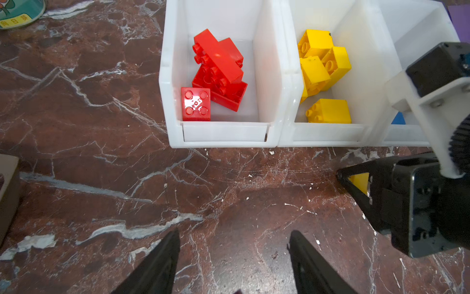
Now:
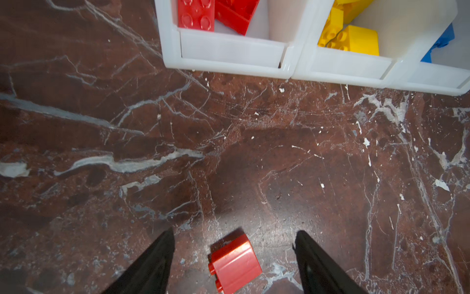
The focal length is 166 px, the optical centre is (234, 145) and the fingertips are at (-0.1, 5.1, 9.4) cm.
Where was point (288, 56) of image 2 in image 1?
[271, 132]
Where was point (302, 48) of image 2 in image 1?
[282, 126]
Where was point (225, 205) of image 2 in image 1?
[224, 267]
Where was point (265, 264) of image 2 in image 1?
out of view
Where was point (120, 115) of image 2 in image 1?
[134, 186]
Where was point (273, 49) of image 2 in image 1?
[258, 128]
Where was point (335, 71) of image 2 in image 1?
[315, 139]
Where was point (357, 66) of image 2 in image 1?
[333, 133]
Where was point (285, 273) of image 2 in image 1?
out of view
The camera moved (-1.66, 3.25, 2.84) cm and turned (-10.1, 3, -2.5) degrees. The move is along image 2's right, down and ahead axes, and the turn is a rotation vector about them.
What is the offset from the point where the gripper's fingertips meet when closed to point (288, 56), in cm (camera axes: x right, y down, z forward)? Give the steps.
Match in image 1: (271, 132)
Lens distortion: small, but non-square pixels can throw off triangulation
Depth by eye ≈ 15.0 cm
Right of the camera ≈ 4.9 cm
Down from the camera ≈ -7.6 cm
Offset = (right, down, depth) − fingertips = (4.9, -7.6, 15.0) − (-0.1, 5.1, 9.4) = (5.0, -12.7, 5.6) cm
Between the fingers? no
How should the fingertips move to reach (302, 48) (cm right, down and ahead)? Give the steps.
Match in image 1: (282, 126)
Lens distortion: small, but non-square pixels can throw off triangulation
Depth by eye ≈ 14.7 cm
Right of the camera ≈ 6.1 cm
Down from the camera ≈ -8.1 cm
Offset = (right, down, depth) − fingertips = (6.1, -8.1, 14.7) − (-0.1, 5.1, 9.4) = (6.2, -13.2, 5.3) cm
Between the fingers? no
